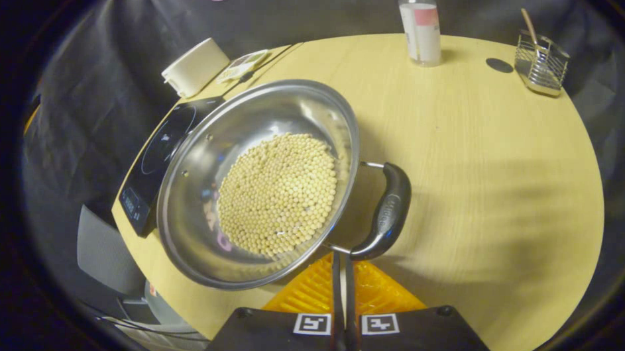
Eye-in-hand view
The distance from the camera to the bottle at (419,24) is 8.7 inches.
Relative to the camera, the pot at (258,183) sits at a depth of 10.7 inches.
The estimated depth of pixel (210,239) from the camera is 9.6 inches.
